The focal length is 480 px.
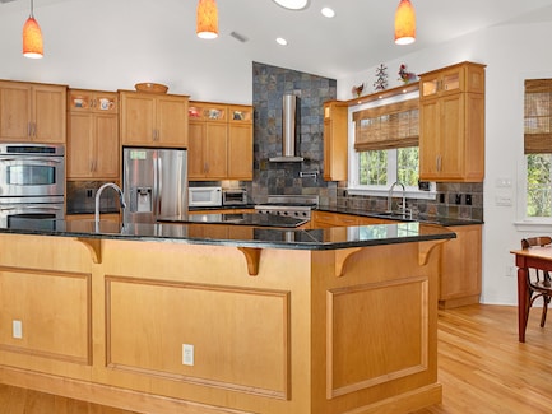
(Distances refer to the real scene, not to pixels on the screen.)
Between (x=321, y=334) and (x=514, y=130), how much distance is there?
146 inches

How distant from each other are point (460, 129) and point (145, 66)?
4.38 metres

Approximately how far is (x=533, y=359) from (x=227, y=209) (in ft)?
14.9

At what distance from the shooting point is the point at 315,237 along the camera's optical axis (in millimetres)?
2401

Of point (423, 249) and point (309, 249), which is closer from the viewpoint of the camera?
point (309, 249)

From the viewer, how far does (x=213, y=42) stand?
285 inches

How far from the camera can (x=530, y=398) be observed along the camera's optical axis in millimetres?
2925

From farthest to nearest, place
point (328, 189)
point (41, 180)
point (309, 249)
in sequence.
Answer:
point (328, 189) → point (41, 180) → point (309, 249)

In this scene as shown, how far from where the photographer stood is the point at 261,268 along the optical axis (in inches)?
96.2

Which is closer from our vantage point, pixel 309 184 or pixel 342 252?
pixel 342 252

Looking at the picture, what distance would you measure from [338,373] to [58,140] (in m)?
4.85

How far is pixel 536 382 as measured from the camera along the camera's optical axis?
3147 millimetres

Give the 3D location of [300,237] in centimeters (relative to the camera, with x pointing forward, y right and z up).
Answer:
(238, 12, -15)

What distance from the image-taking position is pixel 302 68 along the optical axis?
7.23 meters

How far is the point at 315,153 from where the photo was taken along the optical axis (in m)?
7.47

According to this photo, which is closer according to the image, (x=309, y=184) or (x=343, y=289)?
(x=343, y=289)

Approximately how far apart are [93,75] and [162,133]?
4.03ft

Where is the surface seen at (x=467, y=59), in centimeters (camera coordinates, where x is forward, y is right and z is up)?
(521, 207, 160)

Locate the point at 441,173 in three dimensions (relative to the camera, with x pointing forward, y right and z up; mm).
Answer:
(5200, 1781, 358)

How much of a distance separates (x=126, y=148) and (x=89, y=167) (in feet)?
1.75

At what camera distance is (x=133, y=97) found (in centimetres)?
630

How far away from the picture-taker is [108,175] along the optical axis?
626 cm

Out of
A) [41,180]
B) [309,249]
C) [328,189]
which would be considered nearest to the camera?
[309,249]
